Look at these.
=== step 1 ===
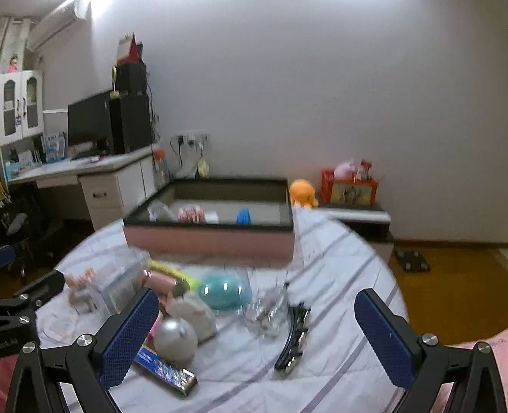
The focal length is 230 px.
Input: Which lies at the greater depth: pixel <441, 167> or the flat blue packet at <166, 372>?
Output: pixel <441, 167>
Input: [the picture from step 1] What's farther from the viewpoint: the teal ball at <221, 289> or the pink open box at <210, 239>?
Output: the pink open box
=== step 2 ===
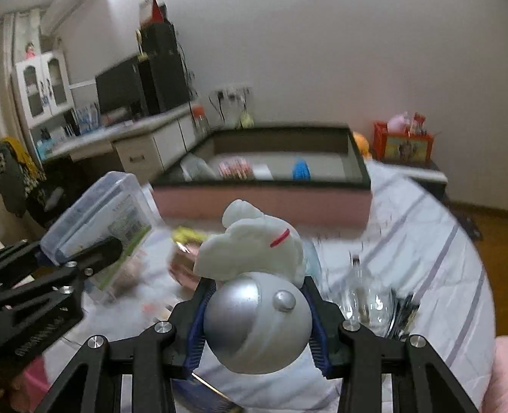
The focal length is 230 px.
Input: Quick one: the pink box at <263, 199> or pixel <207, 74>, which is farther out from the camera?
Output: pixel <207, 74>
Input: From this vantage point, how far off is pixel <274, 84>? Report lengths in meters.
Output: 1.263 metres
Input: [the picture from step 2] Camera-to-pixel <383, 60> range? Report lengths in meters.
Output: 0.988 metres
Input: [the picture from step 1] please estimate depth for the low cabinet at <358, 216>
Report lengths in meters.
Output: 1.195 metres
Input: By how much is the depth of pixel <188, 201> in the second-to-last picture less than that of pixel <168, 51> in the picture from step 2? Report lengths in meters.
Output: 0.554 metres
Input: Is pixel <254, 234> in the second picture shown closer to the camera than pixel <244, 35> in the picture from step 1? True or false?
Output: true
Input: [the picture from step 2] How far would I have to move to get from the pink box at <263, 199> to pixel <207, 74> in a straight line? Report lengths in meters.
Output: 1.381 metres
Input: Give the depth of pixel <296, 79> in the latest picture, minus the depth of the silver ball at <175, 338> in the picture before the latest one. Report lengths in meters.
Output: 1.042 metres
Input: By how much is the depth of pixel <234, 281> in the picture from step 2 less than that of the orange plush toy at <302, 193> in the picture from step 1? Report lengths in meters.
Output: 1.161 metres
